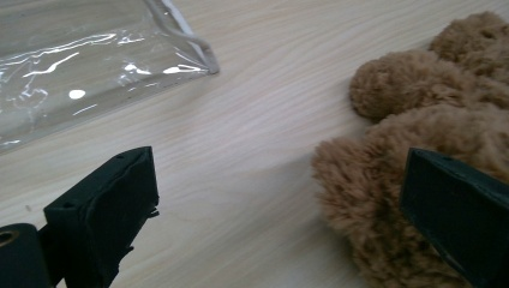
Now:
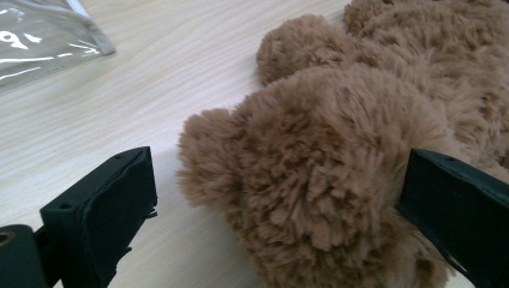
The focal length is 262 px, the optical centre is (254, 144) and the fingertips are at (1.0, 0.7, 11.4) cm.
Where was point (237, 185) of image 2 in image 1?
[376, 212]
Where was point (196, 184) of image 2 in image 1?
[340, 207]
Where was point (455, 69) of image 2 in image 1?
out of view
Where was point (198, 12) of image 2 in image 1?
[291, 38]
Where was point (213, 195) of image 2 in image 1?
[358, 219]
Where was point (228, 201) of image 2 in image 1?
[369, 226]
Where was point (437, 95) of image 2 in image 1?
out of view
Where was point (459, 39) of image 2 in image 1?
out of view
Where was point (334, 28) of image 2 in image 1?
[448, 65]
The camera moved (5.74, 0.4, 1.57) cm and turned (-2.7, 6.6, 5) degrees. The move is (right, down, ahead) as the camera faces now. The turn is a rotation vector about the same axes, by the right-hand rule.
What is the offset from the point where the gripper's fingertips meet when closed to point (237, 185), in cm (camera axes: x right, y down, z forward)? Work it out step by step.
Same point in image 1: (376, 212)
Lens distortion: small
Corrected for the turn = (376, 212) rotated by (2.7, -6.6, -5) degrees = (345, 187)
Disparity in x = 345 − 237 = 108 px
Pixels from centre = 345 − 254 = 91 px
Depth = (focal length × move right − pixels from centre × move ahead) / disparity = (262 × 5.74 − 91 × 1.57) / 108 = (1503.88 − 142.87) / 108 = 1361.01 / 108 = 12.6 cm
Right of the camera = (x − centre x) × depth / focal length = (237 − 254) × 12.6 / 262 = -0.8 cm
Down from the camera = (y − centre y) × depth / focal length = (185 − 144) × 12.6 / 262 = 2.0 cm
From the fingertips = (right, down, depth) − fingertips = (-0.8, 2.0, 12.6) − (1.0, 0.7, 11.4) = (-1.8, 1.3, 1.2) cm
Is that point where the fingertips would close? maybe
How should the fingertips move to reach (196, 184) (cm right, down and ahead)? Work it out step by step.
Same point in image 1: (340, 207)
Lens distortion: small
Corrected for the turn = (340, 207) rotated by (2.7, -6.6, -5) degrees = (311, 186)
Disparity in x = 311 − 196 = 115 px
Pixels from centre = 311 − 254 = 57 px
Depth = (focal length × move right − pixels from centre × move ahead) / disparity = (262 × 5.74 − 57 × 1.57) / 115 = (1503.88 − 89.49) / 115 = 1414.39 / 115 = 12.3 cm
Right of the camera = (x − centre x) × depth / focal length = (196 − 254) × 12.3 / 262 = -2.7 cm
Down from the camera = (y − centre y) × depth / focal length = (184 − 144) × 12.3 / 262 = 1.9 cm
From the fingertips = (right, down, depth) − fingertips = (-2.7, 1.9, 12.3) − (1.0, 0.7, 11.4) = (-3.7, 1.2, 0.9) cm
Is that point where the fingertips would close? maybe
